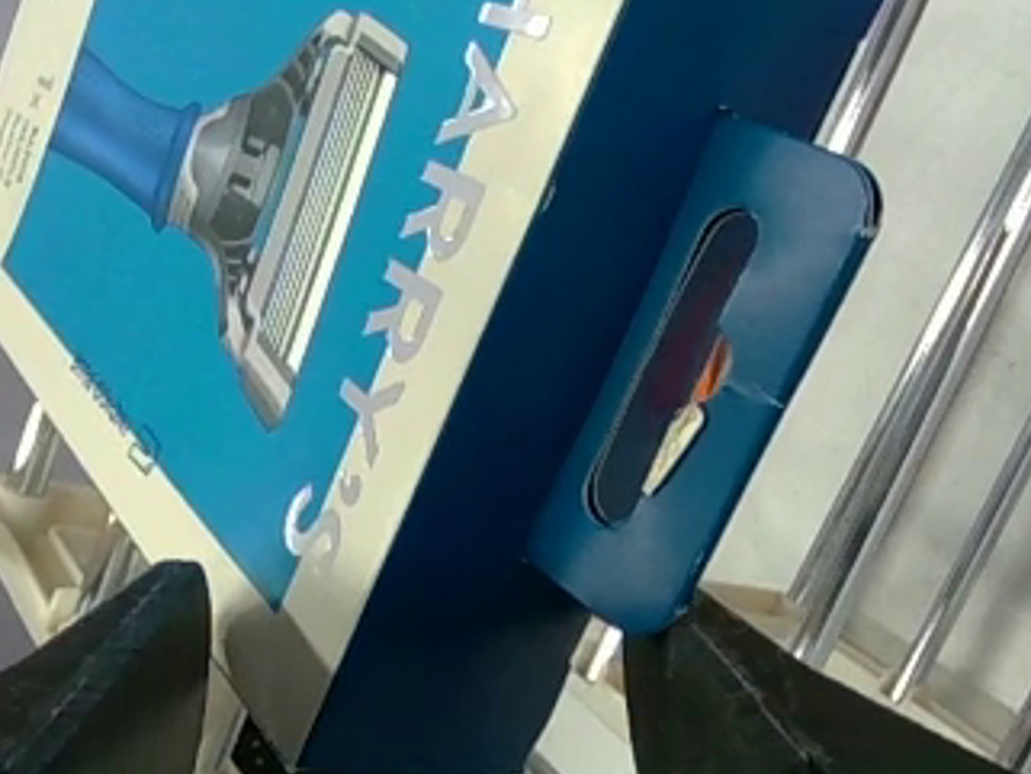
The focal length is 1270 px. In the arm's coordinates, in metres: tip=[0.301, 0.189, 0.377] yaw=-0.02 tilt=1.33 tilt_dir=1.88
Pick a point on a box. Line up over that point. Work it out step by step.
Box: at (393, 36)
Spot straight below the gripper: (392, 562)
Error right in the image ≈ 0.014 m
Error up in the image ≈ 0.059 m
Image right, in the arm's axes = (cos(yaw), sin(yaw)) = (cos(-0.02), sin(-0.02)) = (1.000, -0.020)
Image up, in the arm's axes = (-sin(yaw), cos(yaw)) = (0.020, 1.000)
Move = error right * image right + error up * image up = 0.014 * (1.000, -0.020) + 0.059 * (0.020, 1.000) = (0.015, 0.059) m
Target = tip + move = (0.301, 0.189) + (0.015, 0.059) = (0.316, 0.248) m
Length of the move = sqrt(0.015^2 + 0.059^2) = 0.061 m
Already lined up (within 0.02 m)? 0.061 >= 0.02, so no
